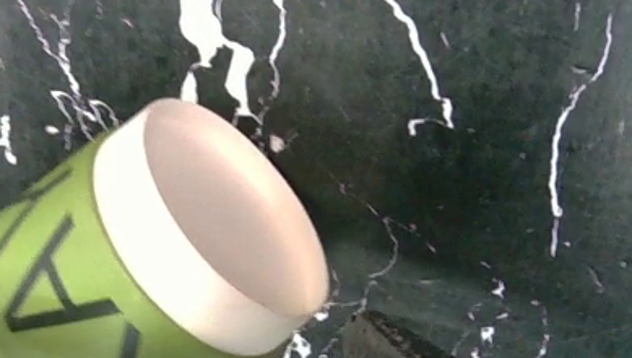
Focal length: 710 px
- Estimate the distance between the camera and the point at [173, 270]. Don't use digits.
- One hundred thirty-three millimetres.
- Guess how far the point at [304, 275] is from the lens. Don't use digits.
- One hundred sixty millimetres.
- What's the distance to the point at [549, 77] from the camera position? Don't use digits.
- One hundred sixty-five millimetres.
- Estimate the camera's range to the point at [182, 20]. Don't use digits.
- One hundred eighty-three millimetres.
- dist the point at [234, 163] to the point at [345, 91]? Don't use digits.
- Thirty-five millimetres.
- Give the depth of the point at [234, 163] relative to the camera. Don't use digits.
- One hundred sixty-one millimetres.
